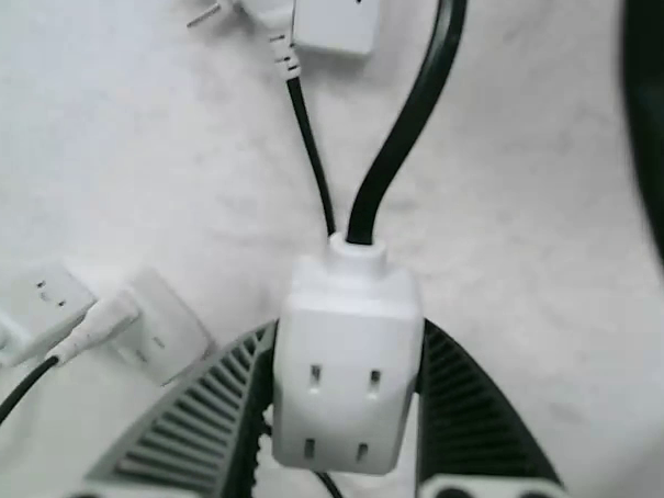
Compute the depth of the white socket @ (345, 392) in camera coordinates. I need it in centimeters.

The white socket @ (345, 392) lies at roughly 10.9 centimeters from the camera.

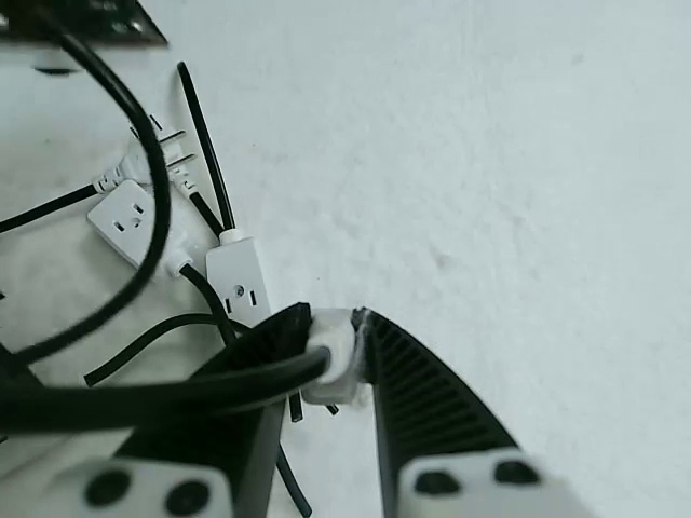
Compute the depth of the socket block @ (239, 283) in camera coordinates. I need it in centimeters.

The socket block @ (239, 283) lies at roughly 22.0 centimeters from the camera.

